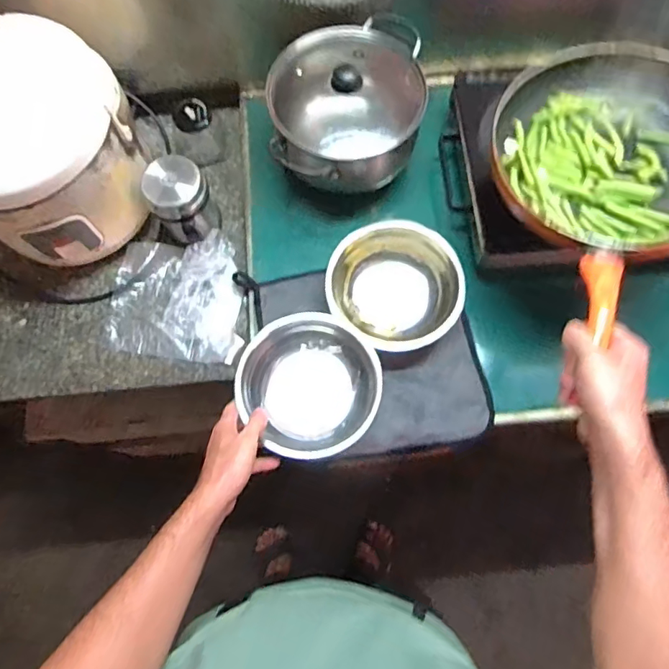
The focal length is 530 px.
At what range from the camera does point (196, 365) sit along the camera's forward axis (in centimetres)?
77.7

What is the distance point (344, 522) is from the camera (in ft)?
4.934

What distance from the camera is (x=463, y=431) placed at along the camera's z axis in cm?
70.8

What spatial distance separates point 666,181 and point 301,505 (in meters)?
1.204

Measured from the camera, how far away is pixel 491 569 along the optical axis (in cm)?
140.6

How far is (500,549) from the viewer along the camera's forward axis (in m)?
1.402

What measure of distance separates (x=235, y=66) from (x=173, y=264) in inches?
14.19

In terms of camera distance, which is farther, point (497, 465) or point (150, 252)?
point (497, 465)

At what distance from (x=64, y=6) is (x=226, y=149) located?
0.290 metres

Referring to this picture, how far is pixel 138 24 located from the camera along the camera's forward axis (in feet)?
2.623

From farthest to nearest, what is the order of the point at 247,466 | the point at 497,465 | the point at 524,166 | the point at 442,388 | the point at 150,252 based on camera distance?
1. the point at 497,465
2. the point at 150,252
3. the point at 442,388
4. the point at 524,166
5. the point at 247,466

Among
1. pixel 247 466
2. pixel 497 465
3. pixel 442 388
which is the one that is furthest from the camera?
pixel 497 465

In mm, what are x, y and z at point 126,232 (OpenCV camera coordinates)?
(-314, -153, 794)

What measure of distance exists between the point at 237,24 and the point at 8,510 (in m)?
1.531

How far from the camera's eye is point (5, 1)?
0.735m

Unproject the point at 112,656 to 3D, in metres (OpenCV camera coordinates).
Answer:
(-0.191, 0.277, 0.454)

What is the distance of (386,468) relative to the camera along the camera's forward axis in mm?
1507

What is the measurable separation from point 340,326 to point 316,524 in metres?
0.962

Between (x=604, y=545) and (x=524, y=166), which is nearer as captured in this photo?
(x=604, y=545)

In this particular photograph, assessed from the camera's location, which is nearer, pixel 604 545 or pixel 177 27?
pixel 604 545

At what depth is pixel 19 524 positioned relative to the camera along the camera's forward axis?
1609mm

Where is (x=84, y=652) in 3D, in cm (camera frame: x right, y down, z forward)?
(-21.1, 26.8, 44.4)

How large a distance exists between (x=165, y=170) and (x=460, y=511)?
117.9 centimetres
